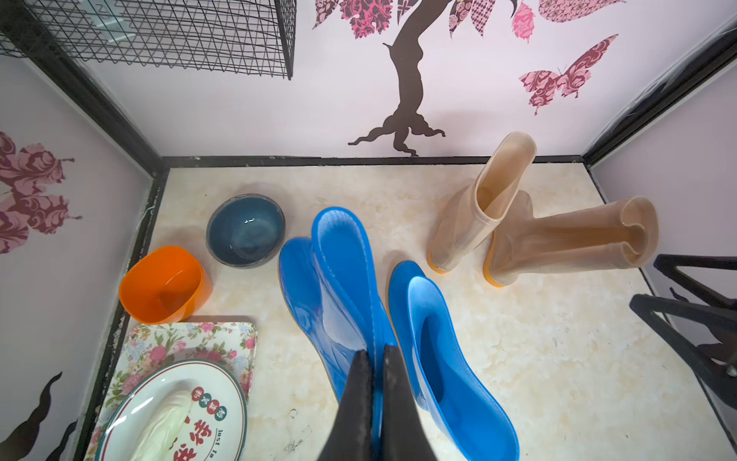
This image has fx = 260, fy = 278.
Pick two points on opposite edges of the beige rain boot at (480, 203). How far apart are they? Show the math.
Actual span ≈ 28.4 cm
Edges: (428, 263), (534, 143)
Apparent span = √((534 − 428)² + (263 − 143)²) = 160 px
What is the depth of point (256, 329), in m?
0.472
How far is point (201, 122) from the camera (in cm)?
54.9
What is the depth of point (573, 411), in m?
0.486
